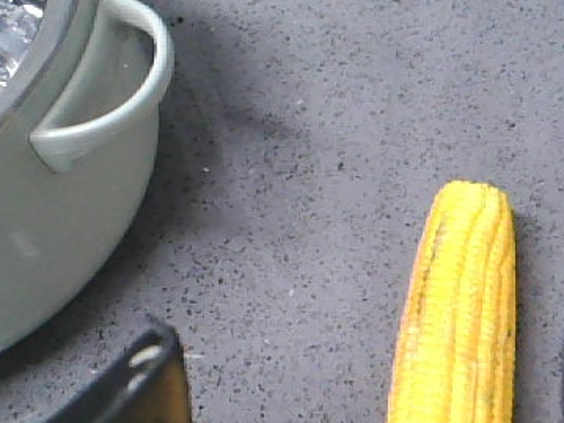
the pot at pixel column 11, row 87 approach-axis distance ahead of gripper	17.0 centimetres.
end effector centering move for the pot at pixel column 11, row 87	Left: 12.5 centimetres, up: 0.1 centimetres.
